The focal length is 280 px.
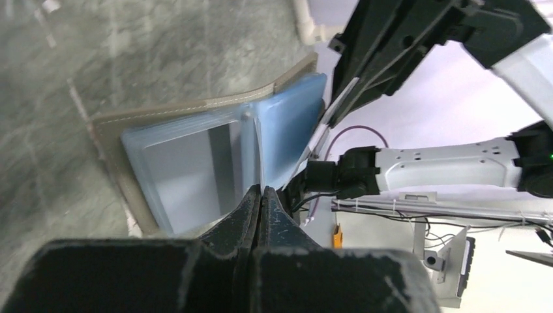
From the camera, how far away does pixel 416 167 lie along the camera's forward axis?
1.497 feet

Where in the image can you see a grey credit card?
(190,163)

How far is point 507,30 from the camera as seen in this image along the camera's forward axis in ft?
0.83

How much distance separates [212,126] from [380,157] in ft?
1.29

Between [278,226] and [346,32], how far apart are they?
0.23 metres

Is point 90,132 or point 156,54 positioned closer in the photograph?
point 90,132

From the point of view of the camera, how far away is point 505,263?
87.3cm

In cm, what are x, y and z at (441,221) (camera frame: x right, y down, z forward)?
(47.9, 18.3, 81.0)

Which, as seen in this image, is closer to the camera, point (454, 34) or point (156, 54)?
point (156, 54)

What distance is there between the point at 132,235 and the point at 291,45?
433 mm

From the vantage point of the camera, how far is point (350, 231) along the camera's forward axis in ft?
3.72

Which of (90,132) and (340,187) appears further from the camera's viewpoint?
(340,187)

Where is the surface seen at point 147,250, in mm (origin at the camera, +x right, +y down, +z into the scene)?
(-15, 11, 34)

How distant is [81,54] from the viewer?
0.16m

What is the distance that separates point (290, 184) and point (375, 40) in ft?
1.04

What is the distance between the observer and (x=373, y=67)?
0.21 meters

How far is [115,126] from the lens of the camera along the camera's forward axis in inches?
6.34

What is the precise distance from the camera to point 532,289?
34.58 inches
